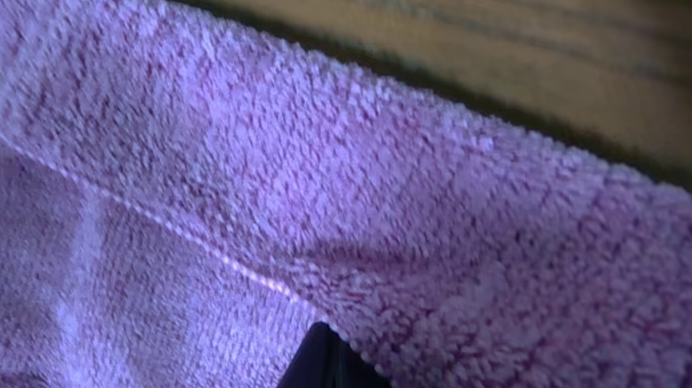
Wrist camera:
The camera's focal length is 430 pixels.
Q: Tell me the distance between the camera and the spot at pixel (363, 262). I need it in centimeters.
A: 9.4
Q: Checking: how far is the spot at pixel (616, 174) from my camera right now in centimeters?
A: 8.4
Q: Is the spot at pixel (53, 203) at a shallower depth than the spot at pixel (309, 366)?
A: No
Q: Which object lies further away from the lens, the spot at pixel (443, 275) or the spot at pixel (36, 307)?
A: spot at pixel (36, 307)
